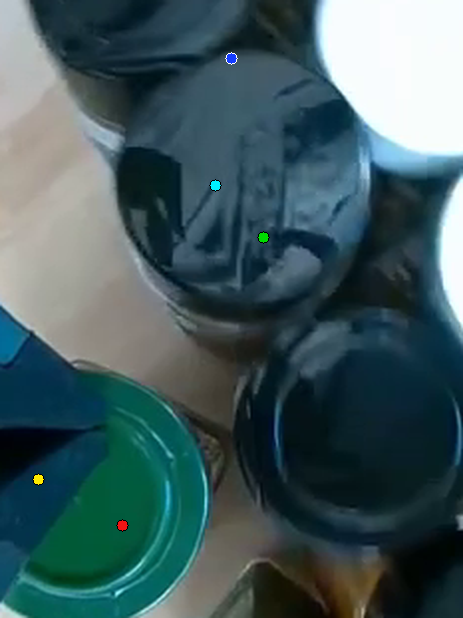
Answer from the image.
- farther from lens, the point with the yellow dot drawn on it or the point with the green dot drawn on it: point with the green dot drawn on it
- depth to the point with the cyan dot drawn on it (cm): 10.6
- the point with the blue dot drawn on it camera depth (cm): 11.0
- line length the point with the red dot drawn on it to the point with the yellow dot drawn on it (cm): 3.1
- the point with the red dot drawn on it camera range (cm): 10.1
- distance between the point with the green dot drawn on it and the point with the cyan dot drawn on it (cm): 1.1
